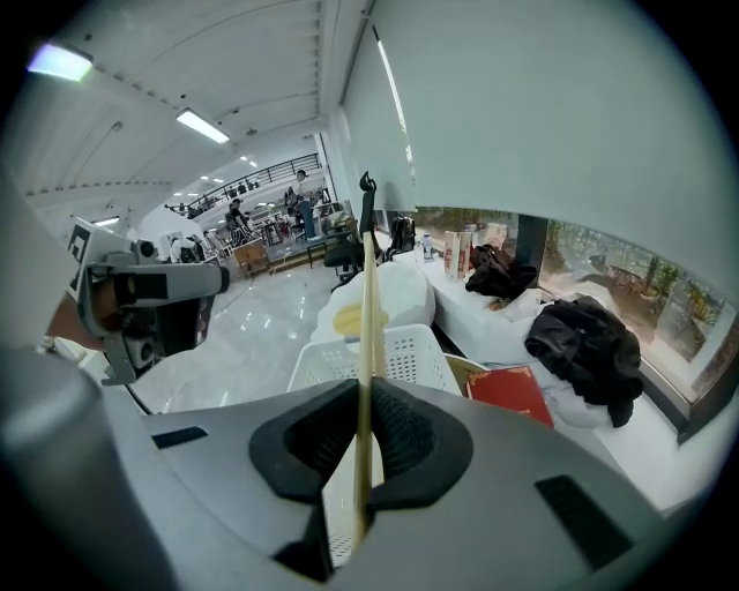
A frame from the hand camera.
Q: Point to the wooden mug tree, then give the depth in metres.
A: No wooden mug tree in view, so I can't say.
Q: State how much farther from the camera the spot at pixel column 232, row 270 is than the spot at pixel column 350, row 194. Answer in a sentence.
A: The spot at pixel column 232, row 270 is farther by 0.87 m.
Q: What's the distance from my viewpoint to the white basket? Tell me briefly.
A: Approximately 0.34 m.
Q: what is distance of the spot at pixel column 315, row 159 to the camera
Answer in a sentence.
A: The depth is 3.30 m.
